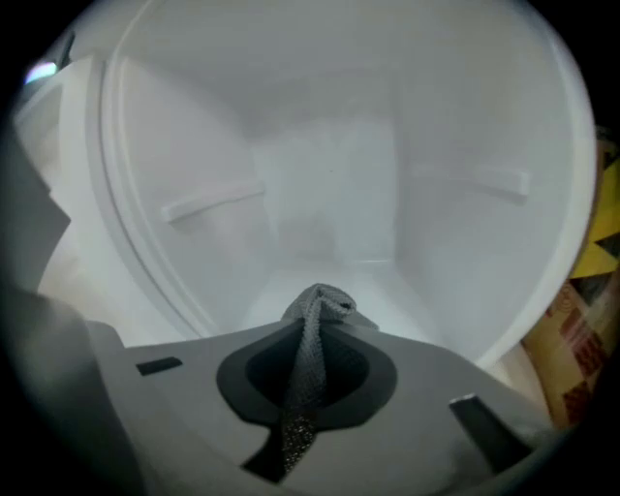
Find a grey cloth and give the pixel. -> [315, 368]
